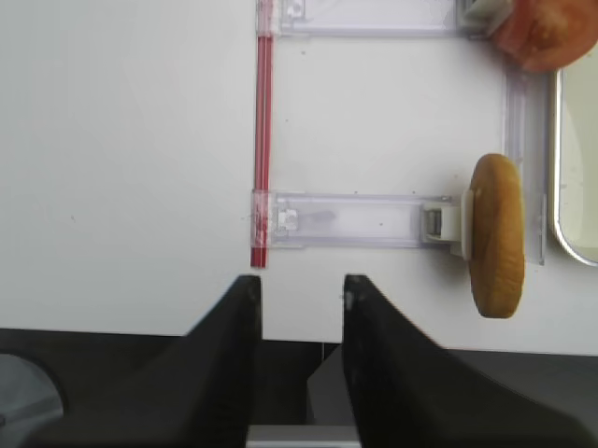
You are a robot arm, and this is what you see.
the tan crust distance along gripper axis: 88 mm
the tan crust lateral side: right
